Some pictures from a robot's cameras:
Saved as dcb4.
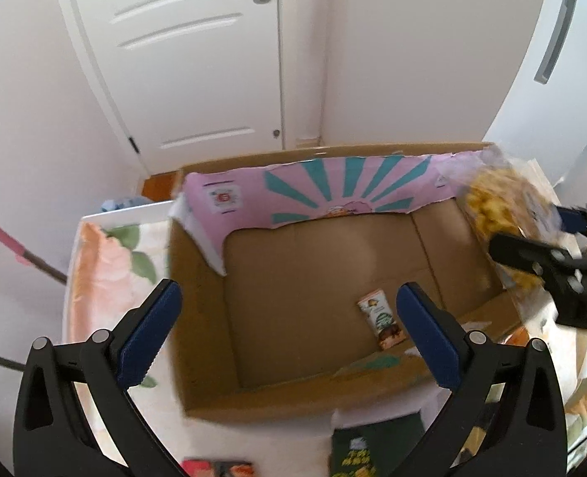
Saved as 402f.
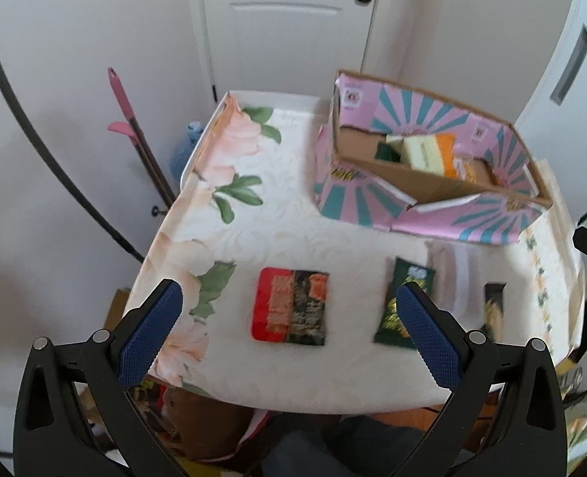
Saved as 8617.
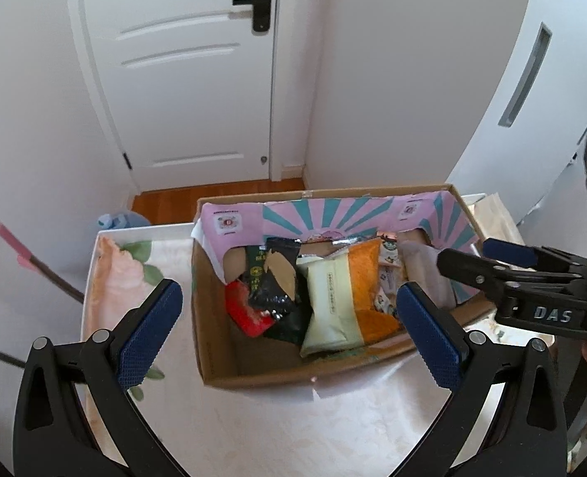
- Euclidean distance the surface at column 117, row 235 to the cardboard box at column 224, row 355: 21.6 centimetres
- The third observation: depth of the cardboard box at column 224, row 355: 21.4 centimetres
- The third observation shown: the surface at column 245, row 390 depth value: 16.1 centimetres
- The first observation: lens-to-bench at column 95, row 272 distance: 23.4 centimetres
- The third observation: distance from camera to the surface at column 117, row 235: 28.6 centimetres
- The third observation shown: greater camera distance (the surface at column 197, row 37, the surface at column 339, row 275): the surface at column 197, row 37
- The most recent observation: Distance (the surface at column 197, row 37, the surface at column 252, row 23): 20.9 centimetres
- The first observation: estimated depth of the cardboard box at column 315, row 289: 23.6 centimetres
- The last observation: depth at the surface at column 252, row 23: 66.8 centimetres
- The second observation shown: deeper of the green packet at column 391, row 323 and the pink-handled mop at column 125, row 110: the pink-handled mop
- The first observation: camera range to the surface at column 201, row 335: 15.5 centimetres
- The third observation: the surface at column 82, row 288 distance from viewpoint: 71.5 centimetres
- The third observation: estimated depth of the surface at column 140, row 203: 124.3 centimetres
